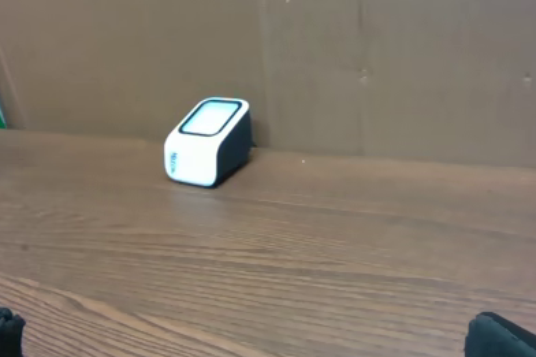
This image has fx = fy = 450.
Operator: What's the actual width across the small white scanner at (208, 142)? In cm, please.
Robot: I'd put it at 12.8 cm.
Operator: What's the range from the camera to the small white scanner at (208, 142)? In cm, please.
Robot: Close to 58.4 cm.
